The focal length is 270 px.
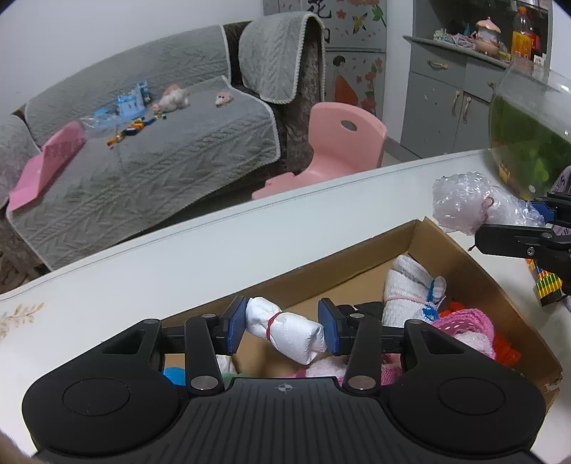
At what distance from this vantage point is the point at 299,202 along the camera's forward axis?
0.350m

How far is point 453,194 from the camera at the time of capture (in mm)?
125

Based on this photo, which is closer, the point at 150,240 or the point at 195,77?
the point at 150,240

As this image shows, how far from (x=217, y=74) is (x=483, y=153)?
1193 millimetres

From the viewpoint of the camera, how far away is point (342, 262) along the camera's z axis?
0.229 m

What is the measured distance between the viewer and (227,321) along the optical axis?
11.0 centimetres

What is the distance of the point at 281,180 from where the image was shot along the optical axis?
807 millimetres

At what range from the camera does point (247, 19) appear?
3.502 ft

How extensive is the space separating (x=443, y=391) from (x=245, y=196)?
1042mm

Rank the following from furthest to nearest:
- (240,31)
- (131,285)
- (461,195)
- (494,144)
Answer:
(240,31) > (494,144) > (131,285) > (461,195)

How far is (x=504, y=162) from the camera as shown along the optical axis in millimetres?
348

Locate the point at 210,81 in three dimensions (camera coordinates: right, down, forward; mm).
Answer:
(-351, -770, 1077)

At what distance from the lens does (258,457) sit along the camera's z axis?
0.124ft

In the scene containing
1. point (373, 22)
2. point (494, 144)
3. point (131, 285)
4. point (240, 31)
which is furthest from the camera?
point (240, 31)

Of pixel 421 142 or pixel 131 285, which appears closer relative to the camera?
pixel 131 285

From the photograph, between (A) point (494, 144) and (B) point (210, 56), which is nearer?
(A) point (494, 144)

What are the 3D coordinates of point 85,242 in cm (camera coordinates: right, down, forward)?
(-78.1, -0.4, 84.3)

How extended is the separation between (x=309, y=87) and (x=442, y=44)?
2.001ft

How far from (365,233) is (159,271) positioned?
24.2cm

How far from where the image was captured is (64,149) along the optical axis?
70.4cm

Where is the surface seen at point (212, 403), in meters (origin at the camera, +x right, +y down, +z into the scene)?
(-0.016, 0.037, 0.052)

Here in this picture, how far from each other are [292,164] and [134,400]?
1.060m

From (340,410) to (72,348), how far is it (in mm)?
302
